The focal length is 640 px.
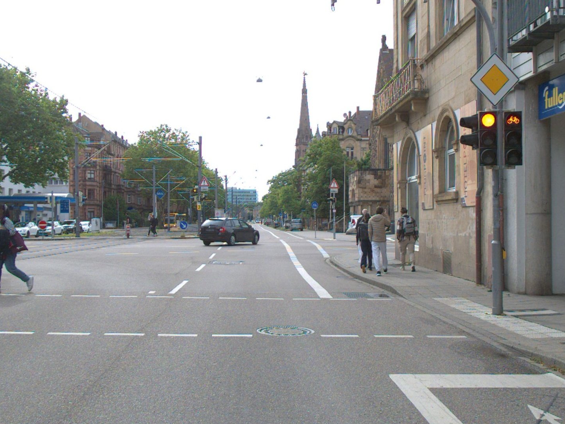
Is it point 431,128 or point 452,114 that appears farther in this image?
point 431,128

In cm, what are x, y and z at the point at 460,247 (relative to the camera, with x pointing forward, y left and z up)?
(1517, -423, -80)

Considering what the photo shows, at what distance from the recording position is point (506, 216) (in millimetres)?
12912

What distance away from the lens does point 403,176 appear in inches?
835

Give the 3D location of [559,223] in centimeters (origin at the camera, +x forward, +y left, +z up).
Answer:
(1241, -536, -21)

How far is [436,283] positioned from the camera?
45.5 ft

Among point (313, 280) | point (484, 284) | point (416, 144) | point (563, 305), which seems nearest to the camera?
point (563, 305)

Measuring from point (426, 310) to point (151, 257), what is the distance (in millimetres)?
15728

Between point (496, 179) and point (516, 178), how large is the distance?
538mm

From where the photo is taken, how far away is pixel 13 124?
76756 mm

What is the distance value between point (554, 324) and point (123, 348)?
19.4ft

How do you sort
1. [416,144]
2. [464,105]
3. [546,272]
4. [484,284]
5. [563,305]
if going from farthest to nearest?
[416,144] > [464,105] > [484,284] > [546,272] > [563,305]

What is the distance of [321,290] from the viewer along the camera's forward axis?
13640 mm

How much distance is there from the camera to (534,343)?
7.56m

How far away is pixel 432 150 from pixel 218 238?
17.6m

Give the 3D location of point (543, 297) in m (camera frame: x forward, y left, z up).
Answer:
(11.67, -4.75, -1.49)

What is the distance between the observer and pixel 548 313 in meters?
10.0

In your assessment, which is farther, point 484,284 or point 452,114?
point 452,114

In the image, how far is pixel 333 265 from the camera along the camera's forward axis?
73.8 feet

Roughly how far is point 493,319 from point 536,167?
394cm

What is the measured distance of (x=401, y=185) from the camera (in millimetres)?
21212

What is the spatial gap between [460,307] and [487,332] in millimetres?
2324

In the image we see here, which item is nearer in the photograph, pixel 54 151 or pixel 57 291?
pixel 57 291
